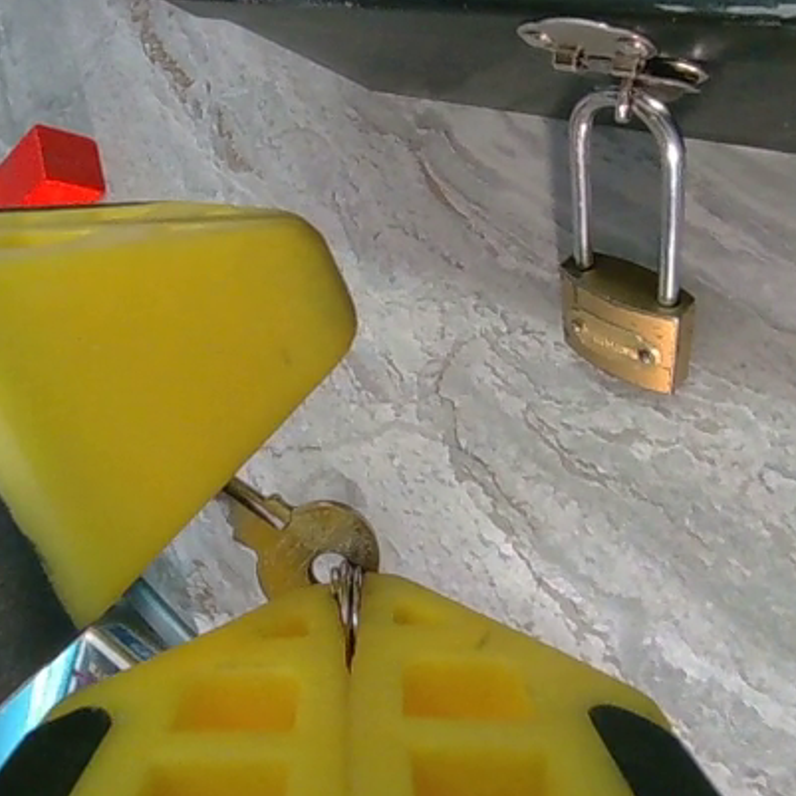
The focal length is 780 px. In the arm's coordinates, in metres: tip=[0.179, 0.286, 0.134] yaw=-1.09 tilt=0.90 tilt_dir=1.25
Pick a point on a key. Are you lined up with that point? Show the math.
Key: pixel (308, 546)
Where the gripper would land if lowered vertically: (677, 535)
Gap right in the picture ≈ -0.002 m
Gap up in the picture ≈ 0.009 m
Picture right, in the arm's axes = (cos(yaw), sin(yaw)) = (cos(-1.09), sin(-1.09)) = (0.462, -0.887)
Picture up, in the arm's axes = (-sin(yaw), cos(yaw)) = (0.887, 0.462)
Move = gap right × picture right + gap up × picture up = -0.002 × (0.462, -0.887) + 0.009 × (0.887, 0.462) = (0.007, 0.006) m
New position = tip + move = (0.179, 0.286) + (0.007, 0.006) = (0.186, 0.292) m
Distance to move = √(0.007² + 0.006²) = 0.009 m
Lined up (within 0.02 m)? 0.009 < 0.02, so yes
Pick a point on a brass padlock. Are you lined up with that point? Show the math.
Brass padlock: pixel (626, 326)
Where the gripper would land if lowered vertically: (677, 535)
Gap right in the picture ≈ 0.000 m
Gap up in the picture ≈ 0.046 m
Picture right, in the arm's axes = (cos(yaw), sin(yaw)) = (cos(-1.09), sin(-1.09)) = (0.462, -0.887)
Picture up, in the arm's axes = (-sin(yaw), cos(yaw)) = (0.887, 0.462)
Move = gap right × picture right + gap up × picture up = 0.000 × (0.462, -0.887) + 0.046 × (0.887, 0.462) = (0.041, 0.021) m
New position = tip + move = (0.179, 0.286) + (0.041, 0.021) = (0.220, 0.307) m
Distance to move = √(0.041² + 0.021²) = 0.046 m
Lined up (within 0.02 m)? 0.046 ≥ 0.02, so no
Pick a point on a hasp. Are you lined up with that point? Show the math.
Hasp: pixel (606, 46)
Where the gripper would land if lowered vertically: (677, 535)
Gap right in the picture ≈ 0.022 m, ignoring height (the point only appears left of the landing spot because of the viewpoint)
Gap up in the picture ≈ 0.082 m
Picture right, in the arm's axes = (cos(yaw), sin(yaw)) = (cos(-1.09), sin(-1.09)) = (0.462, -0.887)
Picture up, in the arm's axes = (-sin(yaw), cos(yaw)) = (0.887, 0.462)
Move = gap right × picture right + gap up × picture up = 0.022 × (0.462, -0.887) + 0.082 × (0.887, 0.462) = (0.083, 0.018) m
New position = tip + move = (0.179, 0.286) + (0.083, 0.018) = (0.262, 0.304) m
Distance to move = √(0.083² + 0.018²) = 0.085 m
Lined up (within 0.02 m)? 0.085 ≥ 0.02, so no
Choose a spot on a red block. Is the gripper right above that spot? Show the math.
Red block: pixel (42, 167)
Where the gripper would land if lowered vertically: (677, 535)
Gap right in the picture ≈ -0.232 m
Gap up in the picture ≈ 0.140 m
Picture right, in the arm's axes = (cos(yaw), sin(yaw)) = (cos(-1.09), sin(-1.09)) = (0.462, -0.887)
Picture up, in the arm's axes = (-sin(yaw), cos(yaw)) = (0.887, 0.462)
Move = gap right × picture right + gap up × picture up = -0.232 × (0.462, -0.887) + 0.140 × (0.887, 0.462) = (0.017, 0.270) m
New position = tip + move = (0.179, 0.286) + (0.017, 0.270) = (0.196, 0.556) m
Distance to move = √(0.017² + 0.270²) = 0.271 m
Lined up (within 0.02 m)? 0.271 ≥ 0.02, so no
